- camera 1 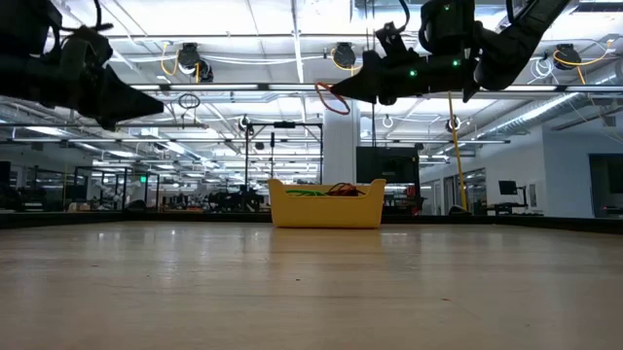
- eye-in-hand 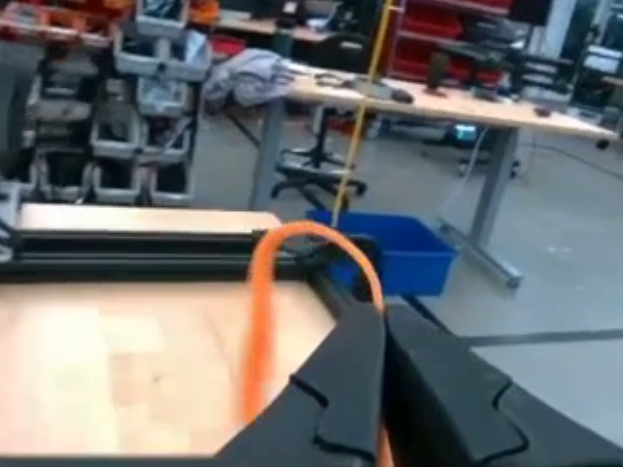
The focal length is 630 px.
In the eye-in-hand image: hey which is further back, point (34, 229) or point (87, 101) Point (87, 101)
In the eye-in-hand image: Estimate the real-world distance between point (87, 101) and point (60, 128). ~0.13 m
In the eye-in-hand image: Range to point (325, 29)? ~3.39 m
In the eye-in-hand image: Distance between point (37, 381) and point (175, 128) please ~1.87 m
